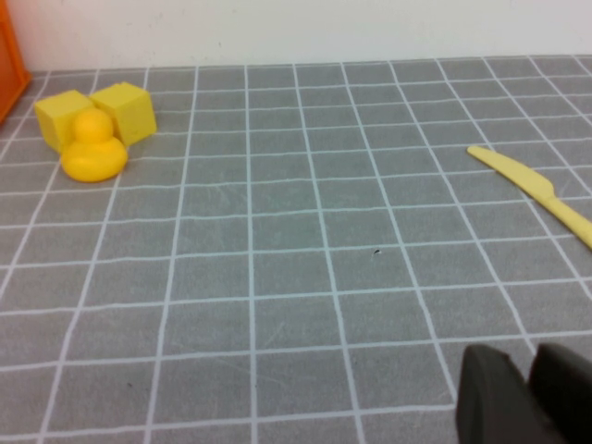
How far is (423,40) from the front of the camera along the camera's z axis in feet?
1.992

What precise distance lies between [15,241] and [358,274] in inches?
8.99

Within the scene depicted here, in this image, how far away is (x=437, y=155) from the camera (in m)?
0.473

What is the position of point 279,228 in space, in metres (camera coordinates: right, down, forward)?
(-0.010, -0.004, 0.393)

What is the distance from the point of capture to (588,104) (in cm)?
55.1

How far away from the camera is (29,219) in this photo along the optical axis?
15.55 inches

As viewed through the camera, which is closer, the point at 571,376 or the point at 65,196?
the point at 571,376

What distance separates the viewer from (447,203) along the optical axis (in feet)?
1.382

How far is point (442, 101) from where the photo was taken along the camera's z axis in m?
0.548

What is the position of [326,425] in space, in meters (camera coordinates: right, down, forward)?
(0.016, 0.094, 0.276)

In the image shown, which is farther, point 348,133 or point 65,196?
point 348,133

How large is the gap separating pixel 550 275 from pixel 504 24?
355mm

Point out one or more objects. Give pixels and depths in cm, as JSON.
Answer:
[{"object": "pale yellow knife", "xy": [536, 189], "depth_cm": 43.4}]

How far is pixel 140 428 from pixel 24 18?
44.9 centimetres

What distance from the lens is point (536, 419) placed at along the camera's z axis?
0.086 metres

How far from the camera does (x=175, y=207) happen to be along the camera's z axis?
0.410 m

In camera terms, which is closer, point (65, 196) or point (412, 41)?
point (65, 196)

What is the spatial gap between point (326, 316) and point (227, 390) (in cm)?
7.5
